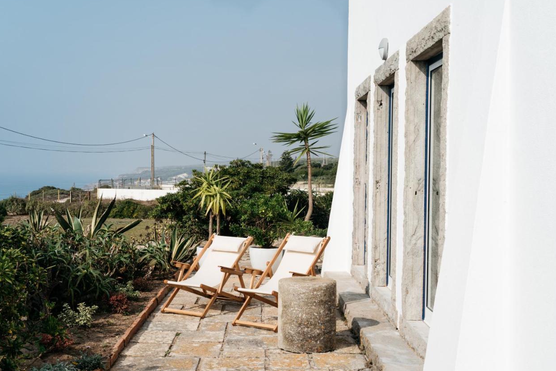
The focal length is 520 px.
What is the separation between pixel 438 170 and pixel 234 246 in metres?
3.00

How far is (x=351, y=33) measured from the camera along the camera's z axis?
732 cm

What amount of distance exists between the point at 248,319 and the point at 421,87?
117 inches

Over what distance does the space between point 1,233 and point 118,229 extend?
3375mm

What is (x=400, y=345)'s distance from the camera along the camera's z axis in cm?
407

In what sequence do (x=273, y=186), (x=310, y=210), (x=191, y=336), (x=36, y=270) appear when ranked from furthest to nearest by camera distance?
(x=273, y=186) → (x=310, y=210) → (x=191, y=336) → (x=36, y=270)

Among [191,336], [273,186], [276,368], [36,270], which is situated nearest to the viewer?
[36,270]

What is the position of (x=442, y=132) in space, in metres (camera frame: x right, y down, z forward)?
(1.11, -0.35, 3.52)

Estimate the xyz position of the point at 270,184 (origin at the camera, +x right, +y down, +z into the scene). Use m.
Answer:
(-0.19, -0.02, 13.84)

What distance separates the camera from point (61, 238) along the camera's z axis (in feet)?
19.1

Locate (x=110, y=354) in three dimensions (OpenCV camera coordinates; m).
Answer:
(-1.36, 1.37, 4.21)

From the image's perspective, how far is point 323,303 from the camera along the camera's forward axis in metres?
4.42

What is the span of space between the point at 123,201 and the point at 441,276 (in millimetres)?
25368

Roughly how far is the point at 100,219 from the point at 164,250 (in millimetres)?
1315

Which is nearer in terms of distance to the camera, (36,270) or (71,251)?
(36,270)

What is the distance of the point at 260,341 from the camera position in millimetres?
4771

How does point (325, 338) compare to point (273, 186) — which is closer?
point (325, 338)

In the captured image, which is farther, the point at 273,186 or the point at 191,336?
the point at 273,186

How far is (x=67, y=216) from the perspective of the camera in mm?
6609

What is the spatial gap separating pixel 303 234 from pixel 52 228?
4347 millimetres

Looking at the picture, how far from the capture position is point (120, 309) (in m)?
5.49

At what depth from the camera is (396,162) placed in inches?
184

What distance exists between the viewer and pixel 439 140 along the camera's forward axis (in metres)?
4.07
